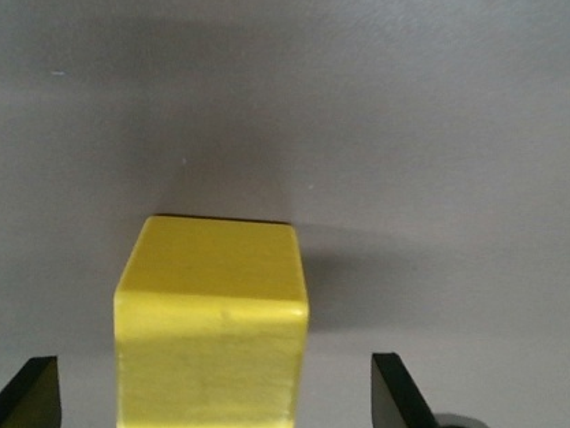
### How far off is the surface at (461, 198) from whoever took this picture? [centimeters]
17.8 cm

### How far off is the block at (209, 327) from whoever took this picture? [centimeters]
13.6 cm

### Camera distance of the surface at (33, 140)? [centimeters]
16.2 cm

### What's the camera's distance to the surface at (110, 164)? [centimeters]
16.7 cm

